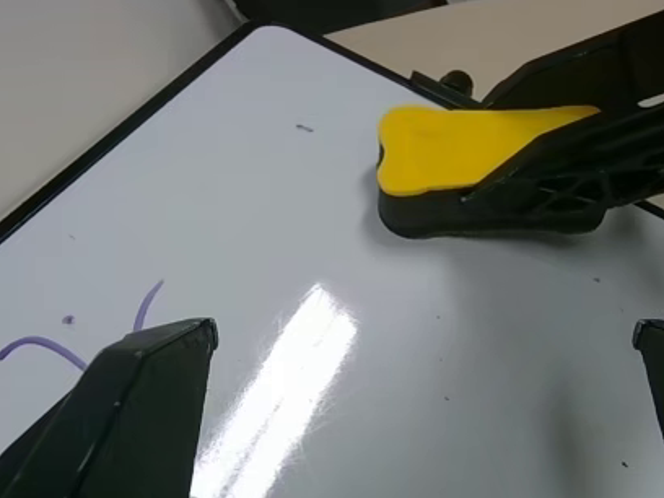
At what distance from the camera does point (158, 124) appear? roughly 21 centimetres
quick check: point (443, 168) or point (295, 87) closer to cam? point (443, 168)
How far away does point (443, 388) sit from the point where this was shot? roughly 17 centimetres
